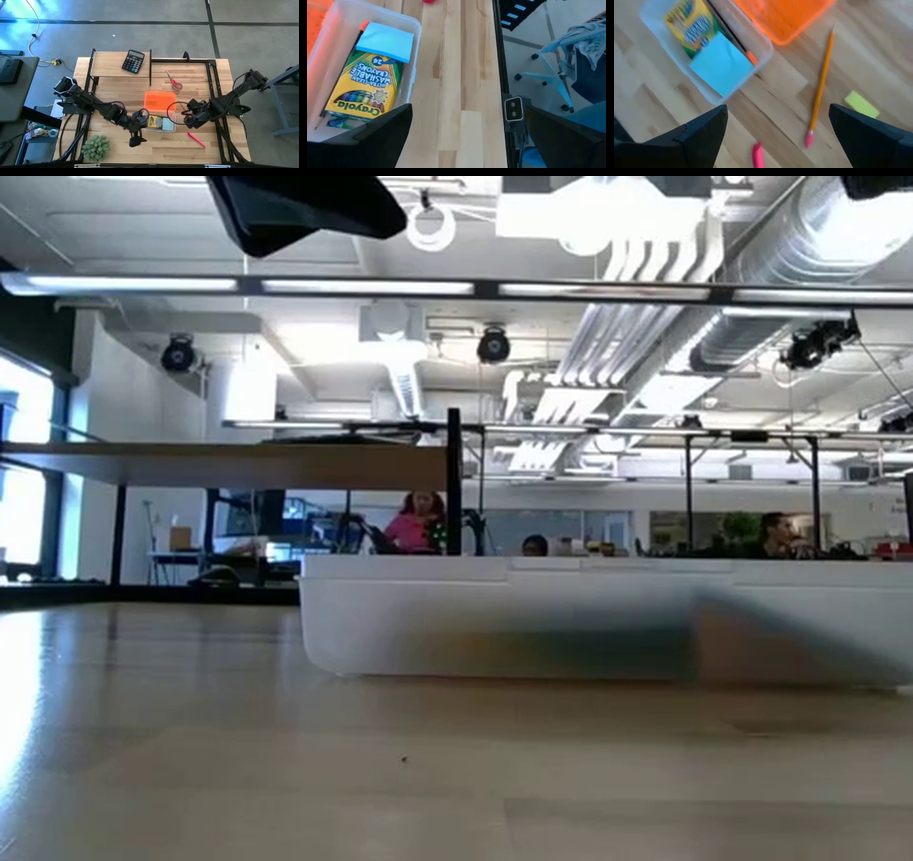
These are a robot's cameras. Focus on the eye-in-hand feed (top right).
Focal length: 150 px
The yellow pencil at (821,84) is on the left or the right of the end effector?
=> Right.
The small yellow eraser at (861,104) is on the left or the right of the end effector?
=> Right.
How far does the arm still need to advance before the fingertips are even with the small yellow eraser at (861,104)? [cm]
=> About 11.6 centimeters.
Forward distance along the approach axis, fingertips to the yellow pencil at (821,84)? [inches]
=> About 5.2 inches.
